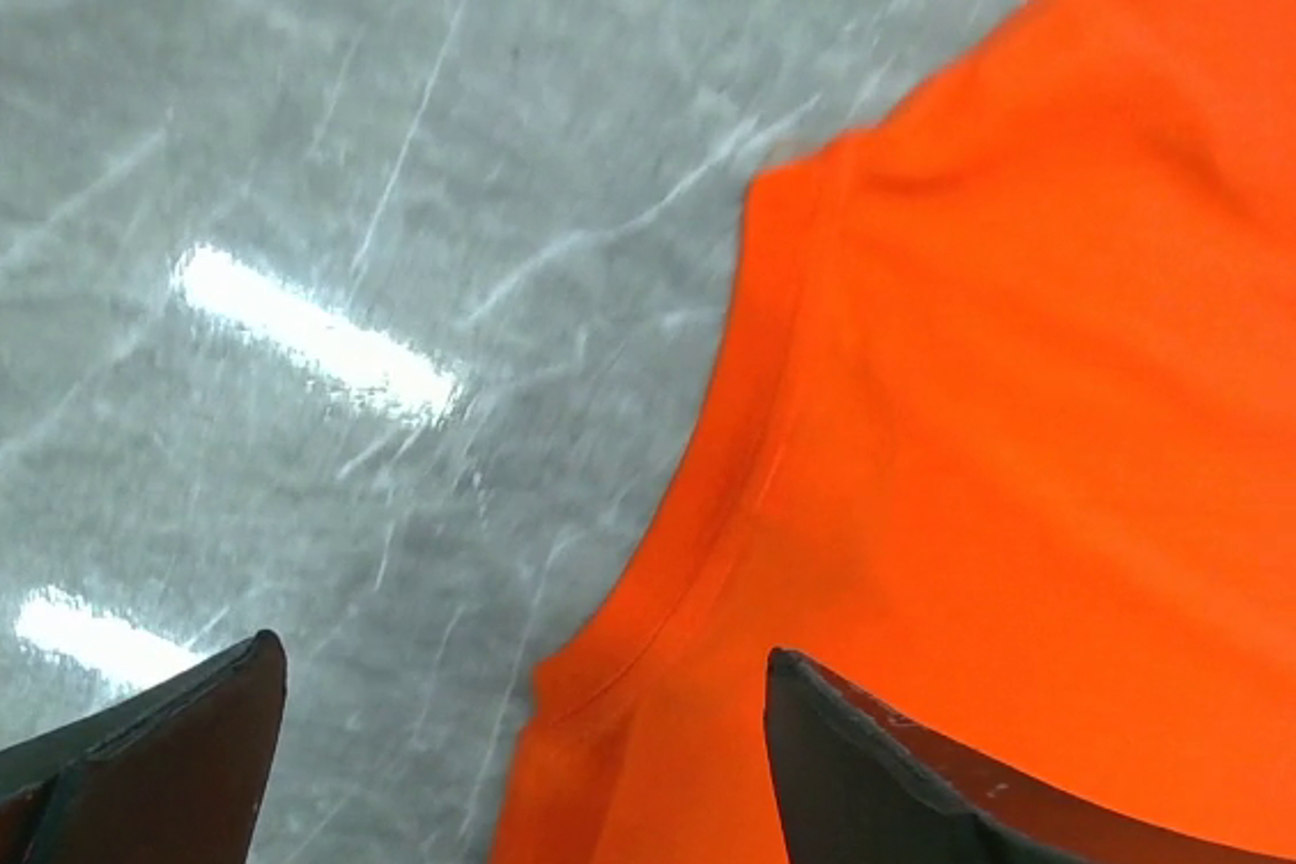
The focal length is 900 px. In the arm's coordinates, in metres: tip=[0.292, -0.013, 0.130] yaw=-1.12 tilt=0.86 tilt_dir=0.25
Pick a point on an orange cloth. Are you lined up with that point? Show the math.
Orange cloth: pixel (986, 476)
Going straight down, the gripper lands at: (447, 600)
Error right in the image ≈ 0.175 m
Error up in the image ≈ 0.040 m
Image right, in the arm's axes = (cos(yaw), sin(yaw)) = (cos(-1.12), sin(-1.12)) = (0.436, -0.900)
Image up, in the arm's axes = (-sin(yaw), cos(yaw)) = (0.900, 0.436)
Move = error right × image right + error up × image up = 0.175 × (0.436, -0.900) + 0.040 × (0.900, 0.436) = (0.112, -0.140) m
Goal = tip + move = (0.292, -0.013) + (0.112, -0.140) = (0.404, -0.153) m
Distance to move = √(0.112² + (-0.140)²) = 0.179 m
Lined up (within 0.02 m)? 0.179 ≥ 0.02, so no
